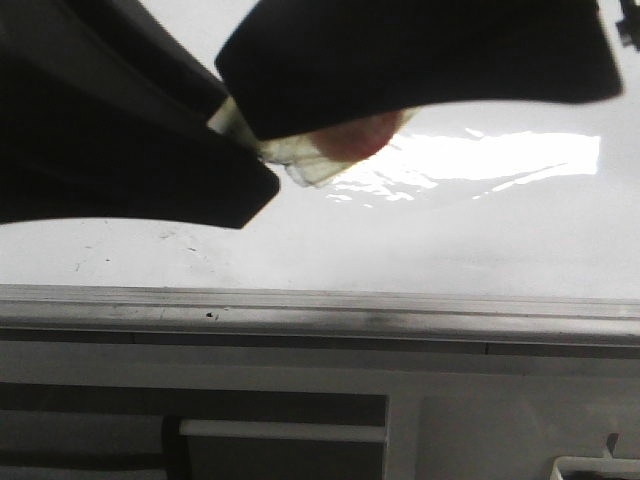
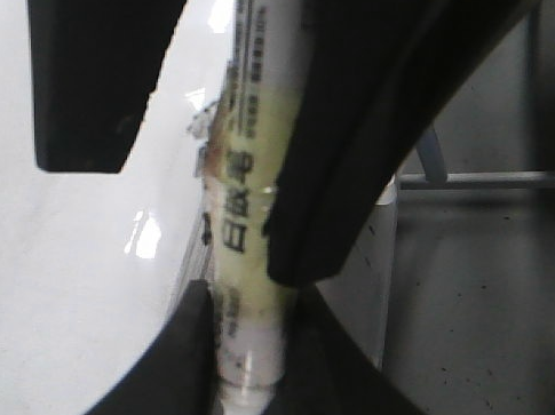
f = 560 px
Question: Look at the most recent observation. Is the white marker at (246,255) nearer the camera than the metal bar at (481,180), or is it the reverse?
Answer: That's the white marker.

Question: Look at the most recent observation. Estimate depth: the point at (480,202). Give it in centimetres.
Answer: Maybe 110.4 cm.

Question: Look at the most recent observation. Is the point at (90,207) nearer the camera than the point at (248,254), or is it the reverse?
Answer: The point at (248,254) is in front.

